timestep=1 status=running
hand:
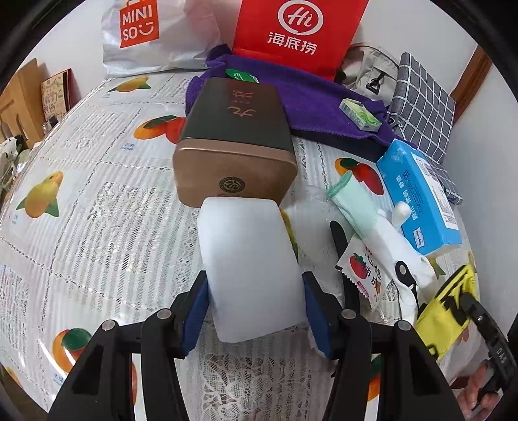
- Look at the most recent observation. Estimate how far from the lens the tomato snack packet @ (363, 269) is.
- Approximately 14.6 cm.
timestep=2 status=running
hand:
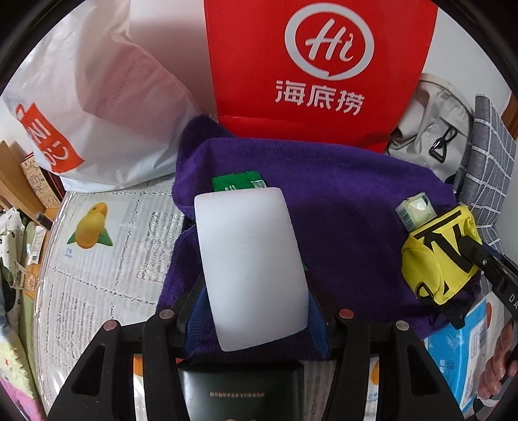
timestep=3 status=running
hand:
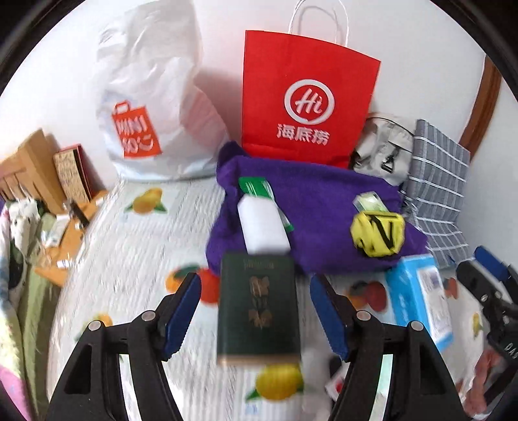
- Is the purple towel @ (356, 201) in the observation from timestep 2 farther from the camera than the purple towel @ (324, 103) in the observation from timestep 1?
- No.
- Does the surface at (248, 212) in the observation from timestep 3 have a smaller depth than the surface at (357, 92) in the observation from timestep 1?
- Yes.
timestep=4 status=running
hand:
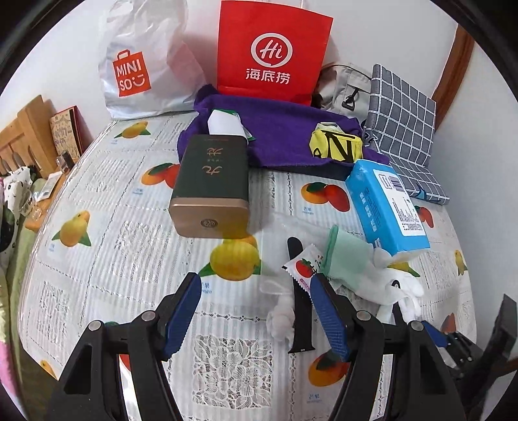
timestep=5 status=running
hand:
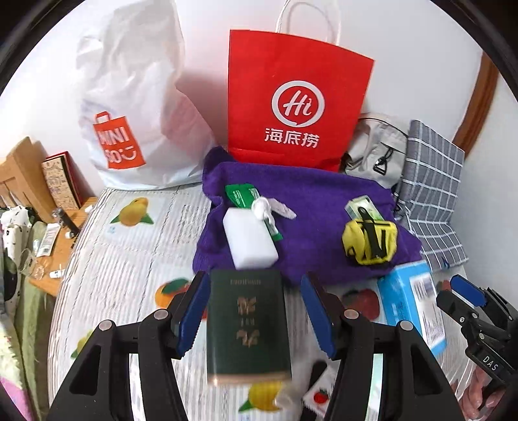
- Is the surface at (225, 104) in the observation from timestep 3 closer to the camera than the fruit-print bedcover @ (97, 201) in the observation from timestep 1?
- No.
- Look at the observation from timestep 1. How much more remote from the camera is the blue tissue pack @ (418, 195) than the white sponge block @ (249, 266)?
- Approximately 8.6 cm.
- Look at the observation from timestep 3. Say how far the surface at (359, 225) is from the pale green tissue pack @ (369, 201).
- Approximately 7.7 cm.
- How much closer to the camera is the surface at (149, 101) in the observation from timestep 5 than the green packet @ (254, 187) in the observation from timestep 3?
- 15.6 cm.
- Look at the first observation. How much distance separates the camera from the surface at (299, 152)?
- Approximately 21.8 cm.
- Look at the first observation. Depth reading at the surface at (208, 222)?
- Approximately 9.8 cm.
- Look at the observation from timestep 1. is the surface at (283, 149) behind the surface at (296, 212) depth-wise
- No.
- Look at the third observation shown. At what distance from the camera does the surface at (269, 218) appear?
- Approximately 26.6 cm.
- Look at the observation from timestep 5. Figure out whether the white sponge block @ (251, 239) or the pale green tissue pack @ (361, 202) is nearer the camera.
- The white sponge block.
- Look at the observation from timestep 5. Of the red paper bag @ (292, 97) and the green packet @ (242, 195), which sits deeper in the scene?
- The green packet.
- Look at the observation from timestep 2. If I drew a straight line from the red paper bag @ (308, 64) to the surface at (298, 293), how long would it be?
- Approximately 19.2 cm.
